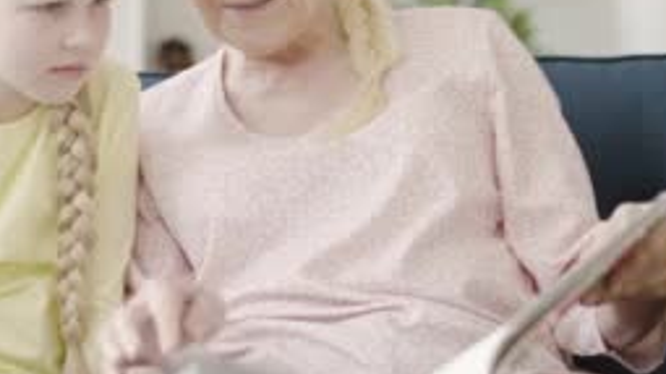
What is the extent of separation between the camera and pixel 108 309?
58.4 inches

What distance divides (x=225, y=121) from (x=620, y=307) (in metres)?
0.43

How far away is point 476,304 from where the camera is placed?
4.75ft

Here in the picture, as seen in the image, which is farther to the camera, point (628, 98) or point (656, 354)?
point (628, 98)

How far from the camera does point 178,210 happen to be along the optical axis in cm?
154

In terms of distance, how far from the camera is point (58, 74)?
147 cm

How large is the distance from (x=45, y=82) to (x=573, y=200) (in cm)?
49

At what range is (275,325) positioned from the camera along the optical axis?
1440 mm

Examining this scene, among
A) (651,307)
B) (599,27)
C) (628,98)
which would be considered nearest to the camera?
(651,307)

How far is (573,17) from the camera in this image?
3930mm

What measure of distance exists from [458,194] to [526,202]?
6cm

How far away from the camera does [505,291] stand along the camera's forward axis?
1.46 m

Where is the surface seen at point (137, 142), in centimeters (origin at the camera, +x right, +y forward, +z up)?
(-19, 157, 4)

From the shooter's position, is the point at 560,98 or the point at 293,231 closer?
the point at 293,231

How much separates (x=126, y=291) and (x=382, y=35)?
349 millimetres

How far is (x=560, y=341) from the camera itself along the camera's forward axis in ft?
4.80

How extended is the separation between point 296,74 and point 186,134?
124mm

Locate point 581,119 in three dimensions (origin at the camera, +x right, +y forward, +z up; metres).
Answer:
(0.26, 1.77, 0.07)

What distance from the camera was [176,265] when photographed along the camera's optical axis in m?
1.55

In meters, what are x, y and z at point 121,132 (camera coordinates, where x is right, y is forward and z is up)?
(-0.20, 1.55, 0.05)

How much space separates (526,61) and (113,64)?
0.41 m

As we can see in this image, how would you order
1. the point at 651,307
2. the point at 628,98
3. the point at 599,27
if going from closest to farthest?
the point at 651,307 → the point at 628,98 → the point at 599,27

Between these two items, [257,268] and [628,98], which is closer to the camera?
[257,268]
